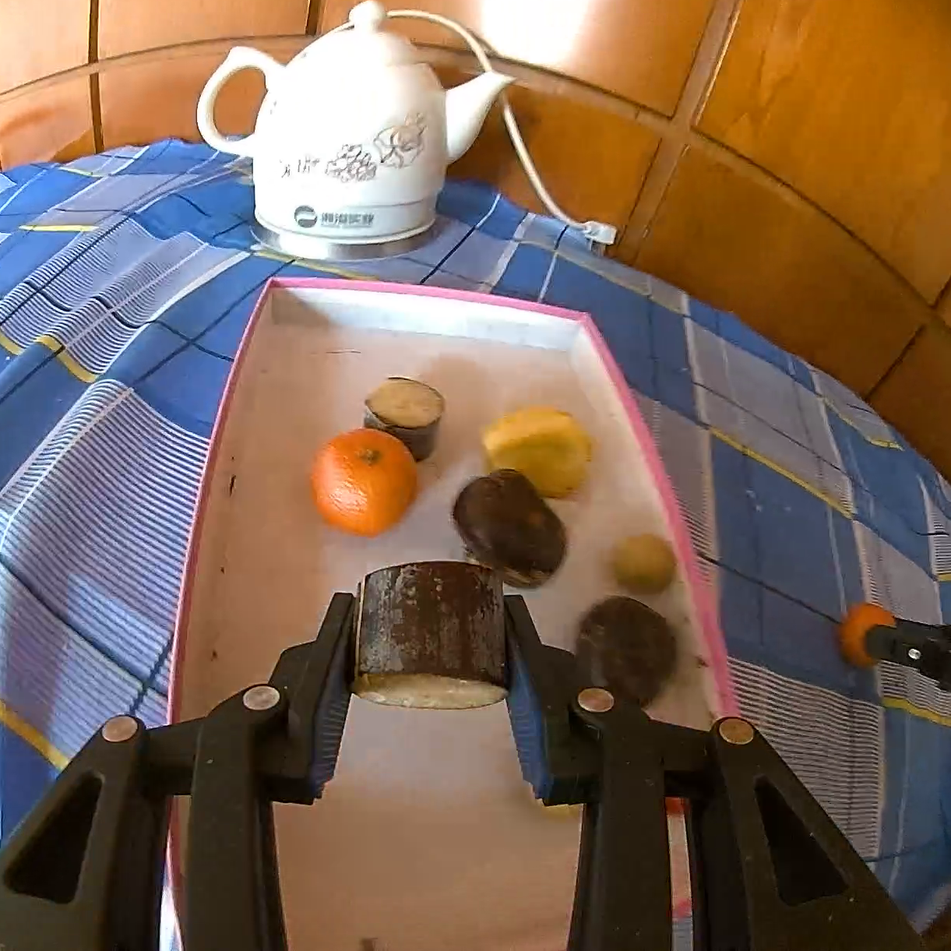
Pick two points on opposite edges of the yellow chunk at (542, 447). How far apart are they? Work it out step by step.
Real span ≈ 4.9 cm
Edges: (493, 422), (589, 472)
Span in the image = sqrt((589 - 493)^2 + (472 - 422)^2) = 108 px
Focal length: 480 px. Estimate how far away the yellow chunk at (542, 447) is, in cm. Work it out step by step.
Distance = focal length * real span / span in the image = 480 * 4.9 / 108 = 21.8 cm
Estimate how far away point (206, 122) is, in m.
0.268
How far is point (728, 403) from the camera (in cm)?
31.2
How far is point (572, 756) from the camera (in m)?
0.065
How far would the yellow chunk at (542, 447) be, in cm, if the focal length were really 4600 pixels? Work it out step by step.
Distance = focal length * real span / span in the image = 4600 * 4.9 / 108 = 208.7 cm
